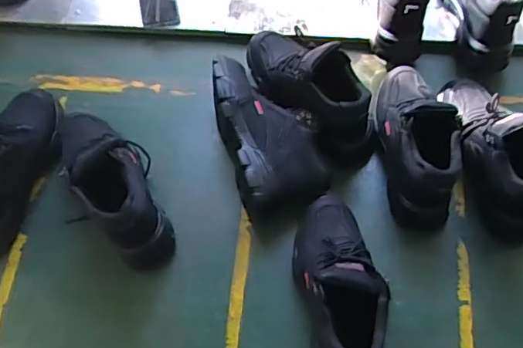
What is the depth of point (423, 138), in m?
0.839
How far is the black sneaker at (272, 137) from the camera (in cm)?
89.3
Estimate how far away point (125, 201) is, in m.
0.769
